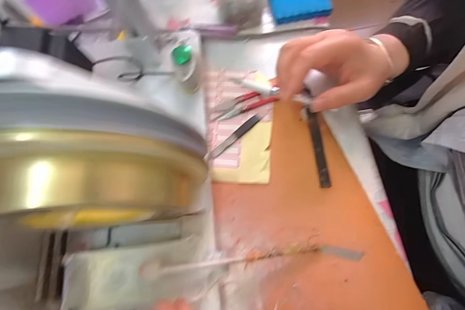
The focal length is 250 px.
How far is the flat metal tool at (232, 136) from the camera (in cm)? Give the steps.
Opposite edges: (206, 161), (261, 115)
Physical span across the view ~ 8.5 cm
Span in the image = sqrt((261 - 206)**2 + (161 - 115)**2) = 72 px
Distance = focal length * physical span / span in the image = 250 * 8.5 / 72 = 29.5 cm
